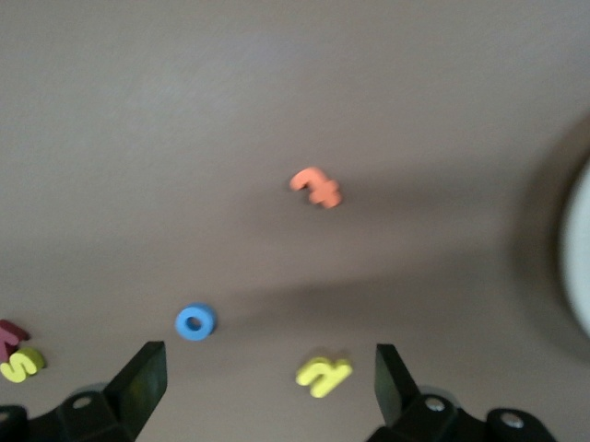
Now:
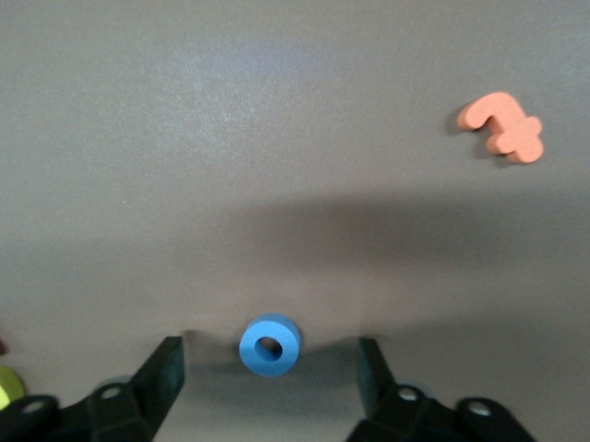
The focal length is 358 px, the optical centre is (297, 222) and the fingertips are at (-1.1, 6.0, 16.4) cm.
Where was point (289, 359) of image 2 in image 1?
[205, 329]
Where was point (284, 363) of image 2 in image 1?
[204, 331]
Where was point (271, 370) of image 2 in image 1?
[195, 336]
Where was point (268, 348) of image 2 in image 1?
[193, 323]
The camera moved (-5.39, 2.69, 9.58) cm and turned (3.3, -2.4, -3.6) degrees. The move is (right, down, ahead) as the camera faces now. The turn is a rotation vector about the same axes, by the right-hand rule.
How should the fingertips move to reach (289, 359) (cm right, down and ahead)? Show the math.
Match in image 1: (205, 329)
Lens distortion: small
Without the rotation = (205, 329) rotated by (-3.3, 2.4, 3.6) degrees = (212, 345)
Shift in x = 212 - 289 = -77 px
Pixels from centre = 212 - 297 = -85 px
Depth = (focal length * move right - pixels from centre * move ahead) / shift = (358 * (-5.39) - (-85) * 9.58) / (-77) = (-1929.62 - (-814.3)) / (-77) = -1115.32 / (-77) = 14.5 cm
Right of the camera = (x - centre x) * depth / focal length = (289 - 297) * 14.5 / 358 = -0.3 cm
Down from the camera = (y - centre y) * depth / focal length = (359 - 222) * 14.5 / 358 = 5.5 cm
From the fingertips = (right, down, depth) - fingertips = (-0.3, 5.5, 14.5) - (-1.1, 6.0, 16.4) = (0.8, -0.5, -1.9) cm
If I closed now, would that point be between the fingertips? yes
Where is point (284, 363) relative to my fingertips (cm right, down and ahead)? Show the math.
Match in image 1: (204, 331)
Lens distortion: small
Without the rotation = (204, 331) rotated by (-3.3, 2.4, 3.6) degrees = (211, 347)
Shift in x = 211 - 284 = -73 px
Pixels from centre = 211 - 297 = -86 px
Depth = (focal length * move right - pixels from centre * move ahead) / shift = (358 * (-5.39) - (-86) * 9.58) / (-73) = (-1929.62 - (-823.88)) / (-73) = -1105.74 / (-73) = 15.1 cm
Right of the camera = (x - centre x) * depth / focal length = (284 - 297) * 15.1 / 358 = -0.5 cm
Down from the camera = (y - centre y) * depth / focal length = (363 - 222) * 15.1 / 358 = 5.9 cm
From the fingertips = (right, down, depth) - fingertips = (-0.5, 5.9, 15.1) - (-1.1, 6.0, 16.4) = (0.6, -0.1, -1.3) cm
If I closed now, would that point be between the fingertips? yes
